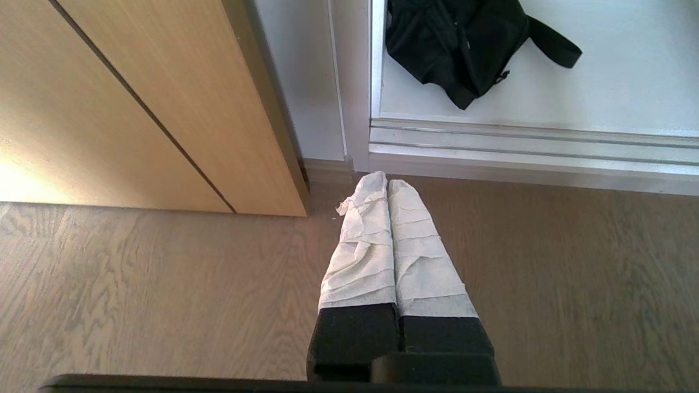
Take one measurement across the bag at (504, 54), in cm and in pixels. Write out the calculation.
True size ≈ 42.5 cm
Endpoints: (390, 54), (581, 54)
Size in pixels = 581 - 390 = 191 px
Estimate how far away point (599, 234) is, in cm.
71.3
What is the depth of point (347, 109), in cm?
59.6
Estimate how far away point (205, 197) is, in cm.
66.5
